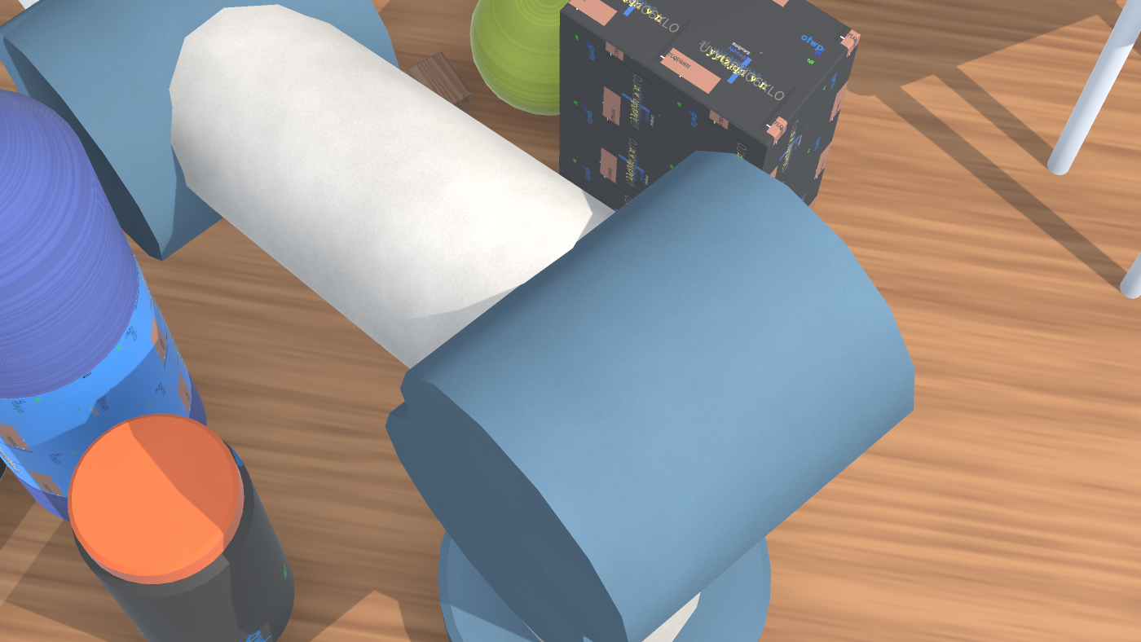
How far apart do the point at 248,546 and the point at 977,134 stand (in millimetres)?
427

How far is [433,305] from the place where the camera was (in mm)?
591

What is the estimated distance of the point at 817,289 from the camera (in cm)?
54.2

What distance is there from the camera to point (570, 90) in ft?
2.67

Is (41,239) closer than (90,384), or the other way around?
(41,239)

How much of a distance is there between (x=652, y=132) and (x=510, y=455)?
303mm

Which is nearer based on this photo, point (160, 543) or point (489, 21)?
point (160, 543)

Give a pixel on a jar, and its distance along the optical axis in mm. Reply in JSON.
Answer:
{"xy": [179, 534], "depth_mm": 683}

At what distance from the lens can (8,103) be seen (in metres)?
0.63

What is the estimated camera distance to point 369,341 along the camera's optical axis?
0.88m

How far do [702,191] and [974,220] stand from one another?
0.38 m

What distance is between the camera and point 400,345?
613mm

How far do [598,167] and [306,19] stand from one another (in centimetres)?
19.9

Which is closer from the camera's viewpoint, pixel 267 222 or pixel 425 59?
pixel 267 222

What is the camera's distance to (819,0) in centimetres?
95.5

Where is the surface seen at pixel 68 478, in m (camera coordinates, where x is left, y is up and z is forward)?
(0.209, -0.066, 0.777)

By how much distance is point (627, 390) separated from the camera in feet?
1.73

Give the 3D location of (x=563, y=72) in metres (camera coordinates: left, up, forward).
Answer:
(0.003, 0.107, 0.803)
